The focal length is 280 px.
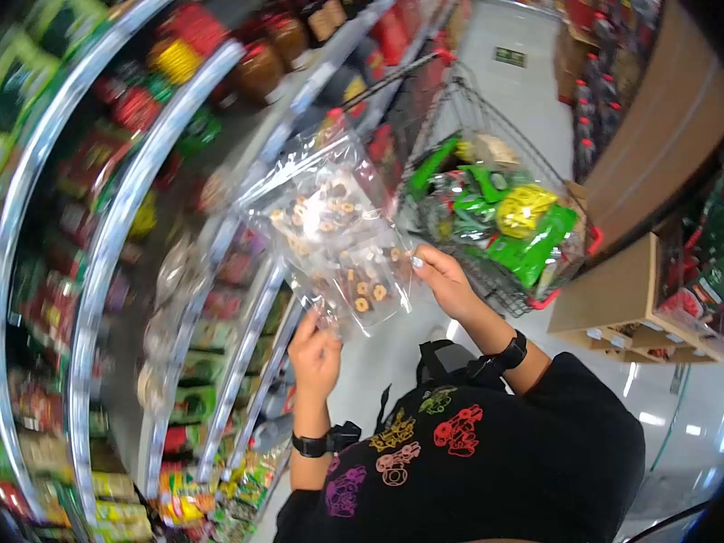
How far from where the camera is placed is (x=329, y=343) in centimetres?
32.4

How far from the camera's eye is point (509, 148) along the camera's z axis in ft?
2.433

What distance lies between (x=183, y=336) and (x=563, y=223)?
0.968 meters

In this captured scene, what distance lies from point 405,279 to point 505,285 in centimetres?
58.1

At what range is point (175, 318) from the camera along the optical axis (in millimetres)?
493

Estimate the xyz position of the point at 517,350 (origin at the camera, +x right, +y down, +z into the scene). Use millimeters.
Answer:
(214, 108, 329)

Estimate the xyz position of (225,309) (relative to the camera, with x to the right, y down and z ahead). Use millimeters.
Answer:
(-363, 103, 676)

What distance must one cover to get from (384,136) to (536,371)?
1.066 metres

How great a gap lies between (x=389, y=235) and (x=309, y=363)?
0.589ft

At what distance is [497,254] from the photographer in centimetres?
63.0

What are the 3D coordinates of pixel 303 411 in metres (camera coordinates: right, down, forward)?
(-0.077, 0.189, 0.336)

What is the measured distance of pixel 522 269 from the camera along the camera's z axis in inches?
23.19

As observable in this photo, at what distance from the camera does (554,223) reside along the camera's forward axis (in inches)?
22.66

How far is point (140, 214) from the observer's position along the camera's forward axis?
0.593m

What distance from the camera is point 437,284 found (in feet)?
1.043

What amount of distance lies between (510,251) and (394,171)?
807 millimetres

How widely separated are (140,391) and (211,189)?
488 mm

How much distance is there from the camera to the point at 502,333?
0.331 meters
